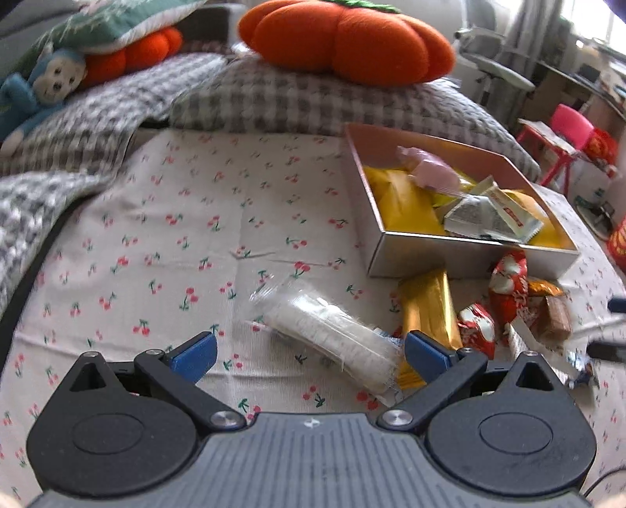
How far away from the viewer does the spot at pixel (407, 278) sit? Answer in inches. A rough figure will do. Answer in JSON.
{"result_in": 9}
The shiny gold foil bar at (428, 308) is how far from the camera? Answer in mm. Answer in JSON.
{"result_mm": 175}
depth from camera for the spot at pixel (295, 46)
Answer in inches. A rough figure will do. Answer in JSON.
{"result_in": 12}
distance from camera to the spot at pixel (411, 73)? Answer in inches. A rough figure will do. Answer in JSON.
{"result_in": 13}
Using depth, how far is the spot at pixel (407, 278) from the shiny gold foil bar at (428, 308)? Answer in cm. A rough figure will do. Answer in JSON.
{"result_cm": 5}
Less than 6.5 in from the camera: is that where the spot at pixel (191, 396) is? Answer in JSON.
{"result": true}
